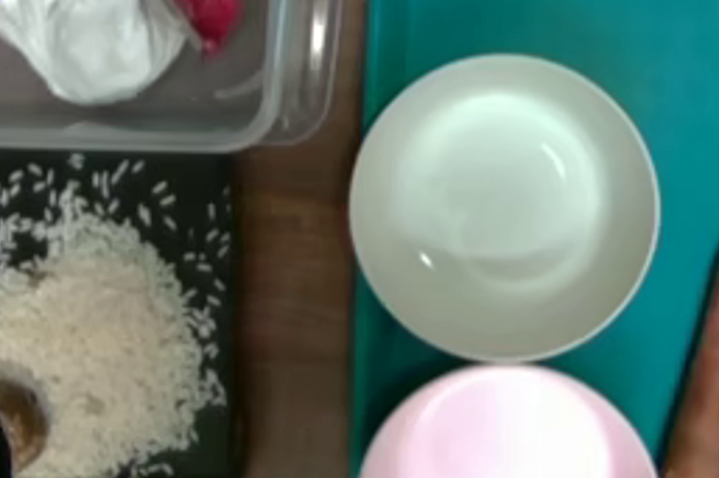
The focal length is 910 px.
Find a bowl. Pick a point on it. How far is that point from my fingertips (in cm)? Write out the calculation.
Where the fingertips would meet: at (399, 448), depth ≈ 9.5 cm
Bowl: at (502, 185), depth ≈ 38.6 cm
Ahead = object depth - fingertip depth = 38.6 - 9.5 = 29.1 cm
Right of the fingertips ≈ 4.1 cm
Down from the fingertips ≈ -0.9 cm
Total distance = √(ahead² + right² + down²) = √(29.1² + 4.1² + (-0.9)²) = 29.4 cm
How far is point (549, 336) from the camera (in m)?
0.357
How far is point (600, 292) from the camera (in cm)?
36.6
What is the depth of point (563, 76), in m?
0.364
